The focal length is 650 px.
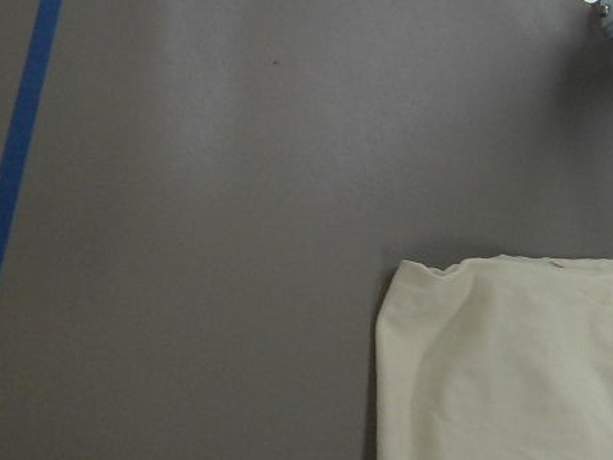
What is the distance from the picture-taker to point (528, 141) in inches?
16.28

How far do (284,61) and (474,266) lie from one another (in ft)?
0.516

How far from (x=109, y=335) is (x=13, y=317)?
0.039 meters

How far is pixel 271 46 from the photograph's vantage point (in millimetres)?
368

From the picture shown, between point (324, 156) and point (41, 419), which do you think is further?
point (324, 156)

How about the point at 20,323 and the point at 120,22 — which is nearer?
the point at 20,323

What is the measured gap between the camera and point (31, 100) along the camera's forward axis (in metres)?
0.312

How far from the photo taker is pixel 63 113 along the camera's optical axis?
31.6cm

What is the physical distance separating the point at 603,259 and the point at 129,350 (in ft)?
0.952

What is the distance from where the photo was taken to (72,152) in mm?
311

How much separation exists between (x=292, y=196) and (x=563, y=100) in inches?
8.60

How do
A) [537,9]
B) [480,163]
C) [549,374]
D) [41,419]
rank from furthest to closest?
[537,9] > [480,163] > [549,374] > [41,419]

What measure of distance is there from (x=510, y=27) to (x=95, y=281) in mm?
321

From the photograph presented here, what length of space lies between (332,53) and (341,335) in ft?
0.545

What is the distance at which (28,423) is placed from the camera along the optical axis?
0.892 ft

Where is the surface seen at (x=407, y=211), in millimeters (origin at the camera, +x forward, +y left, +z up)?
(367, -58, 10)

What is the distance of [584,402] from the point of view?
1.194 feet

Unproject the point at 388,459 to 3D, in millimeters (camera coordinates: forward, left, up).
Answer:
(318, -40, -111)

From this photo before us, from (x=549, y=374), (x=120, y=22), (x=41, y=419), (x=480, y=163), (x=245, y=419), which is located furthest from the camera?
(x=480, y=163)

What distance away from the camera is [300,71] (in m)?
0.369

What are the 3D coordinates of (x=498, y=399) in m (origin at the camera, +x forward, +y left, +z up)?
(0.350, -0.104, -0.092)

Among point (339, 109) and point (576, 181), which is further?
point (576, 181)

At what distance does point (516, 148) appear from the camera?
0.408 m
